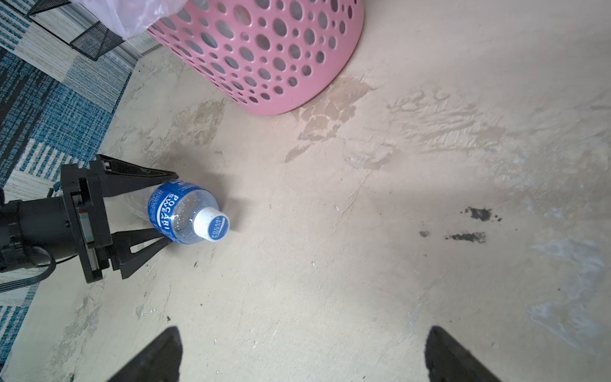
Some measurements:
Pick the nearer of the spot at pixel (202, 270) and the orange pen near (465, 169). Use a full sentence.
No orange pen in view, so I can't say.
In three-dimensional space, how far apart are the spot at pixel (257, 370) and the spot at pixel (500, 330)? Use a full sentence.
The straight-line distance between the spot at pixel (257, 370) and the spot at pixel (500, 330) is 7.3 inches.
